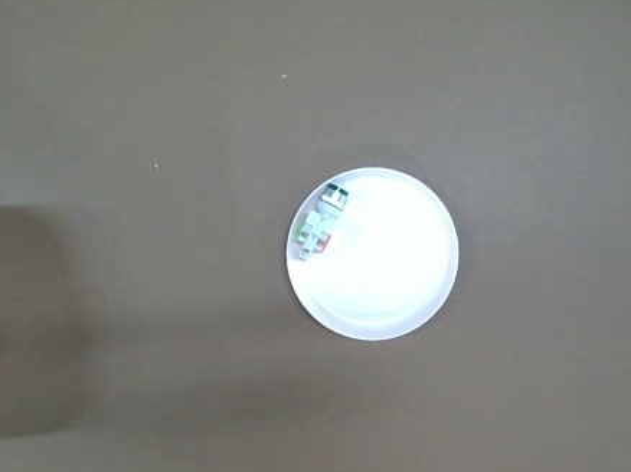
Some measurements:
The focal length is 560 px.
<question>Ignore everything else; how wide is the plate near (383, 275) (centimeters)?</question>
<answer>about 18.3 centimeters</answer>
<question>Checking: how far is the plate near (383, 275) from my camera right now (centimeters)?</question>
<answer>about 61.2 centimeters</answer>
